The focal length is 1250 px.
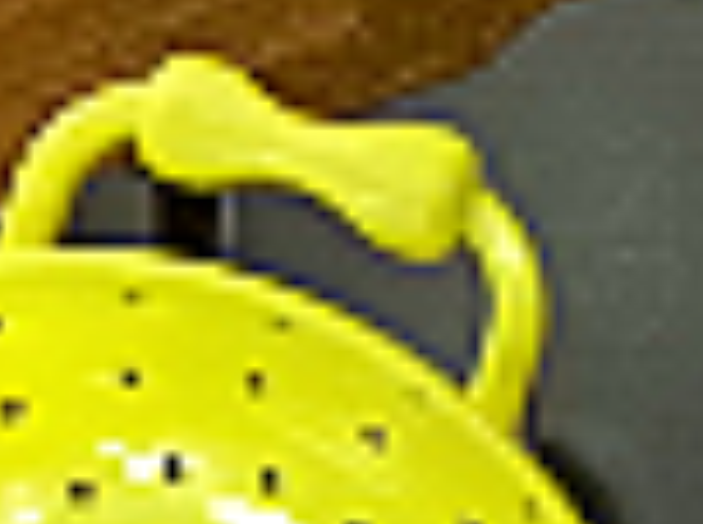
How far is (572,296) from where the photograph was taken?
47.6 cm

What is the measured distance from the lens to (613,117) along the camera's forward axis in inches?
18.91

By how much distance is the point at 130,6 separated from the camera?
3.365ft

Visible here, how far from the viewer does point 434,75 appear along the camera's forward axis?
0.861m

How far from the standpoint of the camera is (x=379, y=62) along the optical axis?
0.888 metres

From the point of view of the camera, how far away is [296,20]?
36.75 inches

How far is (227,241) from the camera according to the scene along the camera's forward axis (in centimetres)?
61.1
